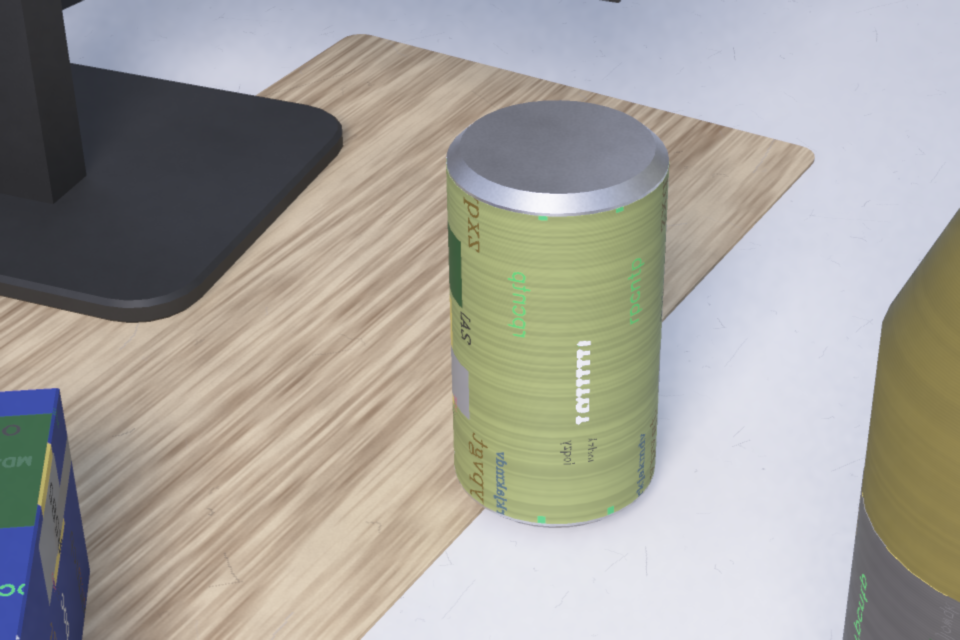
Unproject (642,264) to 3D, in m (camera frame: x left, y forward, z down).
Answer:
(-0.048, 0.558, -0.016)

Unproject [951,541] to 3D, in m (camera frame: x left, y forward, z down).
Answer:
(-0.087, 0.350, 0.041)

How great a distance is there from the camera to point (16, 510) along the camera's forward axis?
0.504m

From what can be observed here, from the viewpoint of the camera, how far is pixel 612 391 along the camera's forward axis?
0.576m

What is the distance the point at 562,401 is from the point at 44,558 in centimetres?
16.0

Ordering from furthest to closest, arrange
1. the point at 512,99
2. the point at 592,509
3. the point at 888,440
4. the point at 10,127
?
the point at 512,99 > the point at 10,127 > the point at 592,509 > the point at 888,440

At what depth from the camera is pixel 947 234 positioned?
0.352 meters

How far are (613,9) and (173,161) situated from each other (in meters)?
0.258

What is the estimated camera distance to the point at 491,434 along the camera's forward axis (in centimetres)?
58.8

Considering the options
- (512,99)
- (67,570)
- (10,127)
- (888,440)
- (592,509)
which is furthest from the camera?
(512,99)

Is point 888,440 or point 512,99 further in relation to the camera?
point 512,99

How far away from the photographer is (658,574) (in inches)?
23.17

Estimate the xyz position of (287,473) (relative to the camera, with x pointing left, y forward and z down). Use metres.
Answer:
(0.064, 0.630, 0.051)

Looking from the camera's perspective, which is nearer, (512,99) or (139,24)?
(512,99)

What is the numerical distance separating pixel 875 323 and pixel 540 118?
19.0 centimetres

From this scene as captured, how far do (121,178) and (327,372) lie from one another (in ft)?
0.511

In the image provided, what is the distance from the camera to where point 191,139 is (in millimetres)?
805

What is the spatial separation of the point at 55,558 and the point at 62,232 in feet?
0.801

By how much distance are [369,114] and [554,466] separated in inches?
11.81

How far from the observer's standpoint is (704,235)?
0.753 metres

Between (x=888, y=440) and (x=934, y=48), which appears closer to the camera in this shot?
(x=888, y=440)

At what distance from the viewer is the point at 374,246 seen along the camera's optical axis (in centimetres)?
75.0

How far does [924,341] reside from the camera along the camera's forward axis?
347mm
